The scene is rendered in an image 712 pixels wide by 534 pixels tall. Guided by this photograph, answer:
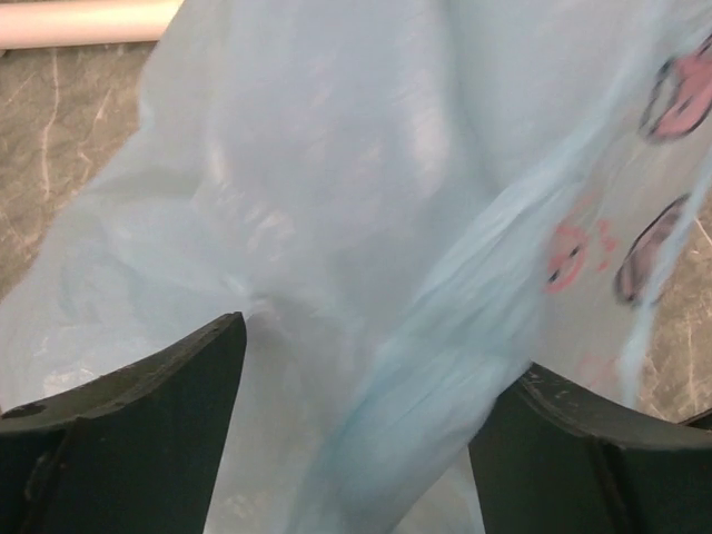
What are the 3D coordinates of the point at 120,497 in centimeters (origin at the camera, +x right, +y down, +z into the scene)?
(-3.9, 3.8, 7.9)

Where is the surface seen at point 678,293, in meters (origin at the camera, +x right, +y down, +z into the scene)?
(0.195, 0.016, 0.283)

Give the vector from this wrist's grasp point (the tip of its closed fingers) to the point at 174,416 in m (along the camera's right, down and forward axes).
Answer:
(-0.035, 0.012, -0.050)

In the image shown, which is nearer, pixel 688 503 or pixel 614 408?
pixel 688 503

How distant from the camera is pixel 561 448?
6.9cm

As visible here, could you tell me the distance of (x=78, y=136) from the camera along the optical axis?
12.34 inches

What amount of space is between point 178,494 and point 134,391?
0.031 m

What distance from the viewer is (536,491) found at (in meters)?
0.079

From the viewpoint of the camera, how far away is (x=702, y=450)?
0.137 feet

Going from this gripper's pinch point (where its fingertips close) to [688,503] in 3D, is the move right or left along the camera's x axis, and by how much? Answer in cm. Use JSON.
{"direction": "right", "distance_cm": 3.6}

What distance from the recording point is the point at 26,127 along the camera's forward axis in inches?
12.45

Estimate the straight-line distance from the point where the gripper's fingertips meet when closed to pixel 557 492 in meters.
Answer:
0.087

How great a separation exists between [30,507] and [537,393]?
79 mm

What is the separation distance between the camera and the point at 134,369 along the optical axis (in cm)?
10.0

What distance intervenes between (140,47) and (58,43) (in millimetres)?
47

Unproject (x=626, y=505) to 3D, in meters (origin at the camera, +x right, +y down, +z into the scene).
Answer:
(0.032, 0.028, 0.055)

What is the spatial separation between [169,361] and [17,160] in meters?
0.293

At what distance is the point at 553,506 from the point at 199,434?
8.0 centimetres

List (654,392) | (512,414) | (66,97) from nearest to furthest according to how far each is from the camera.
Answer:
1. (512,414)
2. (654,392)
3. (66,97)

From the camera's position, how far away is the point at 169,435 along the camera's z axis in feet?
0.319

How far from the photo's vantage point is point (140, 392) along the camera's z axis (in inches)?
3.46

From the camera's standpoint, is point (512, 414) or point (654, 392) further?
point (654, 392)

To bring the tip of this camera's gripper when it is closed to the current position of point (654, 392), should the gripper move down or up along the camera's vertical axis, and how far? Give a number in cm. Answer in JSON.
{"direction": "down", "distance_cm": 5.8}

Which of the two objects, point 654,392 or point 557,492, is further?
point 654,392

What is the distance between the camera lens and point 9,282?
0.317 m

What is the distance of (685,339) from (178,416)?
0.299 meters

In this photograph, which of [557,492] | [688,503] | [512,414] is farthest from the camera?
[512,414]
